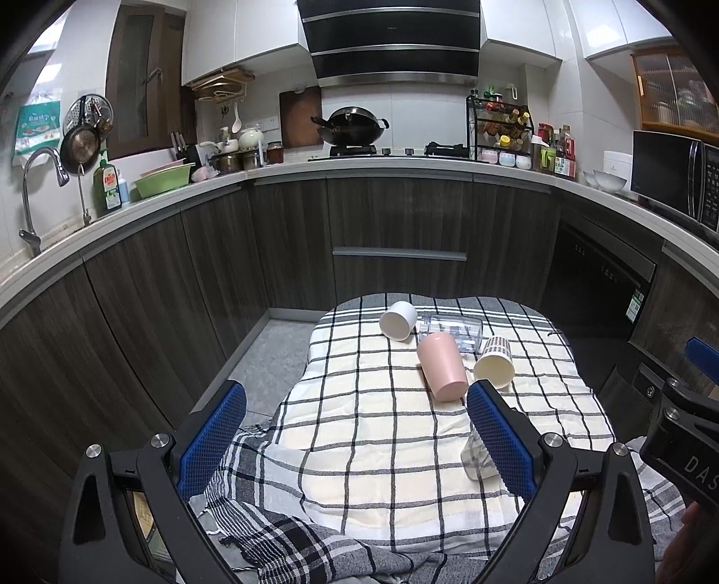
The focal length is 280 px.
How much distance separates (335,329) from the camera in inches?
24.48

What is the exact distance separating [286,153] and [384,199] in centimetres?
89.7

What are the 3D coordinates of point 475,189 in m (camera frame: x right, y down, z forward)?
(0.483, -0.467, 0.974)

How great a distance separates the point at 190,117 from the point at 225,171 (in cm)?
51.7

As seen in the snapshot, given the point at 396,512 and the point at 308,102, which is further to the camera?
the point at 308,102

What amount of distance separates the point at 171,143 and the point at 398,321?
5.428 feet

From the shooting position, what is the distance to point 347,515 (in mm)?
271

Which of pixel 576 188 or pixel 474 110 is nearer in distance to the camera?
pixel 576 188

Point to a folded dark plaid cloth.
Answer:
[288, 539]

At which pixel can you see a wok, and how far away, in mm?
(355,126), 1077 mm

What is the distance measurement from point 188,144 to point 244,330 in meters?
1.27

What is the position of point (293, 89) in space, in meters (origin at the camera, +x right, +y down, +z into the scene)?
(-0.389, -1.334, 1.290)

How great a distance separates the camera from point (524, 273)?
1.10 m

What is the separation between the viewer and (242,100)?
1.32 meters

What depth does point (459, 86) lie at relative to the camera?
1.14m

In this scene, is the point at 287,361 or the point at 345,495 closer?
the point at 345,495

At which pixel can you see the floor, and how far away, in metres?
(265, 360), 1.256 metres

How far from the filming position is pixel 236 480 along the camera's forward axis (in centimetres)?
24.4

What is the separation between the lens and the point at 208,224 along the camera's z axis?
36.35 inches

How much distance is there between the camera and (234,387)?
0.315 ft
